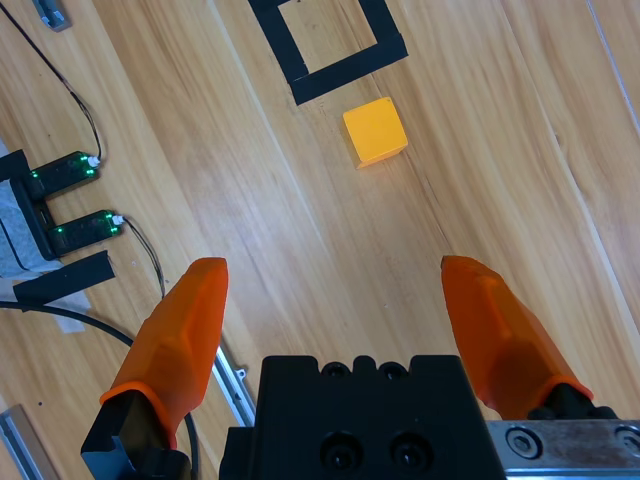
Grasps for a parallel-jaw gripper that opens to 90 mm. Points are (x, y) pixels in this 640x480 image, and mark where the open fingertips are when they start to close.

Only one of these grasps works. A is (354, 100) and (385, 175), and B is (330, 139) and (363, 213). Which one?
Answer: A

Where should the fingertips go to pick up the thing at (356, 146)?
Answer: [[334, 151], [405, 124]]

